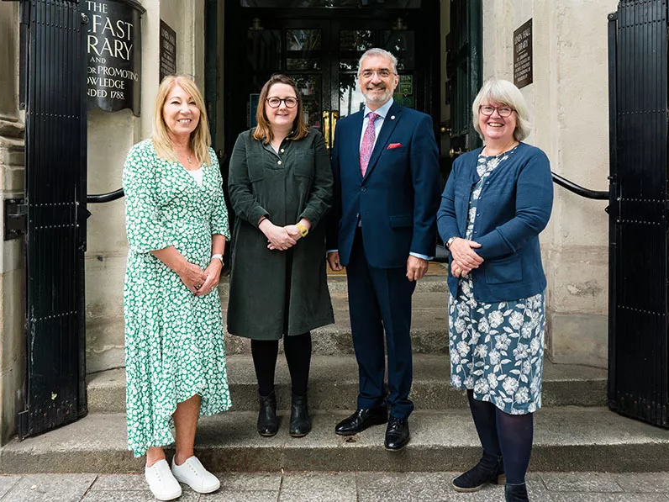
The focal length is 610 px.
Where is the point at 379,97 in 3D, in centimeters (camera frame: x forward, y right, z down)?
(319, 24, -80)

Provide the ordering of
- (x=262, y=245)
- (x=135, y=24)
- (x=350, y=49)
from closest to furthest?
1. (x=262, y=245)
2. (x=135, y=24)
3. (x=350, y=49)

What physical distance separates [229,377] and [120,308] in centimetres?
95

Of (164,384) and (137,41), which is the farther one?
(137,41)

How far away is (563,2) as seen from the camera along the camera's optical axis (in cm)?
398

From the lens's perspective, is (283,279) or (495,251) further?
(283,279)

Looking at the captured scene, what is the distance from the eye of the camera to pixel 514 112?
2687 mm

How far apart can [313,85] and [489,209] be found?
4.91 metres

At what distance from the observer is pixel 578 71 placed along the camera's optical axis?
13.1 ft

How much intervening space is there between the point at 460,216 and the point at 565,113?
5.51 feet

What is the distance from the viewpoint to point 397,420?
3.27m

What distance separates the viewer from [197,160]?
305 cm

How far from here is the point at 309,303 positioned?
3252 mm

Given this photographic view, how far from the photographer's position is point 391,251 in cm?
317

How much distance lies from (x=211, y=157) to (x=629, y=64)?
2.45 m

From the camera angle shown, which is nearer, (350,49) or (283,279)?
(283,279)

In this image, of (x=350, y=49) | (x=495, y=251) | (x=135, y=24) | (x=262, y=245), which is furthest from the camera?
(x=350, y=49)

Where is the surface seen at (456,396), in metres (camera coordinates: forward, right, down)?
(3.74, 0.75, 0.89)

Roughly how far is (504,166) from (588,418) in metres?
1.78

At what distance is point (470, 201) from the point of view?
280 centimetres

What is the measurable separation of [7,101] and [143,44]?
3.39 ft

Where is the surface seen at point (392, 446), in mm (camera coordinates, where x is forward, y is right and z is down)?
(3181, 305, 1017)

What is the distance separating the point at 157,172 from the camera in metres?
2.84
